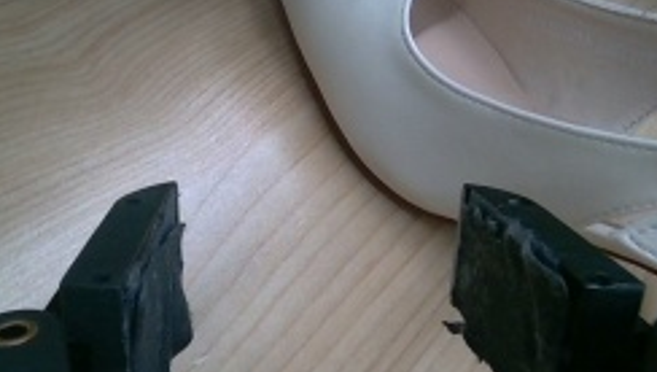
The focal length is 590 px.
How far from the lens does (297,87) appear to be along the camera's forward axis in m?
0.19

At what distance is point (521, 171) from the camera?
149 mm

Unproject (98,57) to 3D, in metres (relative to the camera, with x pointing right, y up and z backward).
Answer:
(-0.064, 0.036, -0.159)

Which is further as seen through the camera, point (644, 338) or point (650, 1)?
point (650, 1)

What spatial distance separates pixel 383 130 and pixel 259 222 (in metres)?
0.04

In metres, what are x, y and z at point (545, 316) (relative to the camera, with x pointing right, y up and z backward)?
(0.028, -0.017, -0.080)

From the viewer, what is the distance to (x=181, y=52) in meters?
0.17

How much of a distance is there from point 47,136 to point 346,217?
0.08m

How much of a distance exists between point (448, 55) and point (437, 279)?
0.292 feet

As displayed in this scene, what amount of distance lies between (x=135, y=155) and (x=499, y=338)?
0.10 m

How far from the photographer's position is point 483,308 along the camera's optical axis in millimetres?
97

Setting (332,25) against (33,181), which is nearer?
(33,181)

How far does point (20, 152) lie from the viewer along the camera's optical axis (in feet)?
0.45

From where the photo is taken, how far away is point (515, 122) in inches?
5.75

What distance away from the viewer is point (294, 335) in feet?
0.48

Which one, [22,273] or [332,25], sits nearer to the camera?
[22,273]

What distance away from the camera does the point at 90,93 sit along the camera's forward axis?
153mm

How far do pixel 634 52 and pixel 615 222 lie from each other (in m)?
0.07

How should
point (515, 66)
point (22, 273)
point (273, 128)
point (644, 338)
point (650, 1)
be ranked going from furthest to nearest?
1. point (650, 1)
2. point (515, 66)
3. point (273, 128)
4. point (22, 273)
5. point (644, 338)

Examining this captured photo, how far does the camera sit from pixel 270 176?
0.17 meters

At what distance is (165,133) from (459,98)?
7.7cm

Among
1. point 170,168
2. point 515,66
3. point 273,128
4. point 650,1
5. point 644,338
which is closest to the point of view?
point 644,338

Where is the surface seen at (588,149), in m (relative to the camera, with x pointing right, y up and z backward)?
(0.057, 0.008, -0.139)
